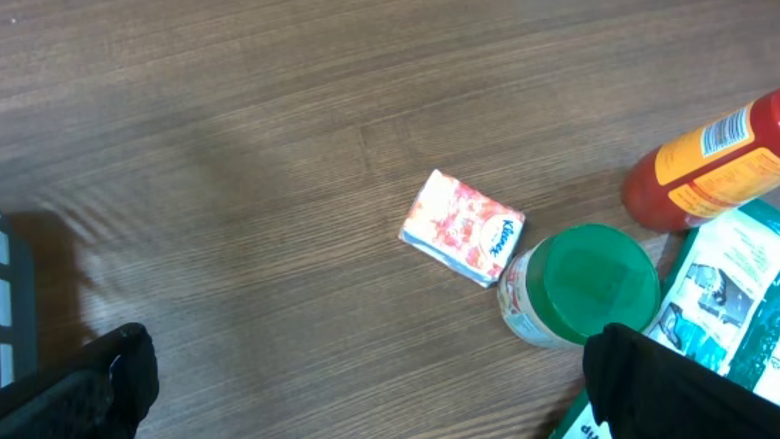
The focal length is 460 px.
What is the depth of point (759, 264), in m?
0.33
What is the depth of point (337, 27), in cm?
40.1
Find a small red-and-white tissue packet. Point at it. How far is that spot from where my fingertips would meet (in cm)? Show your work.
Where the fingertips would meet: pixel (373, 347), depth ≈ 9.5 cm
Small red-and-white tissue packet: pixel (459, 226), depth ≈ 31.5 cm
Ahead = object depth − fingertip depth = 31.5 − 9.5 = 22.0 cm
Right of the fingertips ≈ 5.7 cm
Down from the fingertips ≈ -0.5 cm
Straight-line distance = √(ahead² + right² + down²) = √(22.0² + 5.7² + (-0.5)²) = 22.7 cm
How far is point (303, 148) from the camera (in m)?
0.36
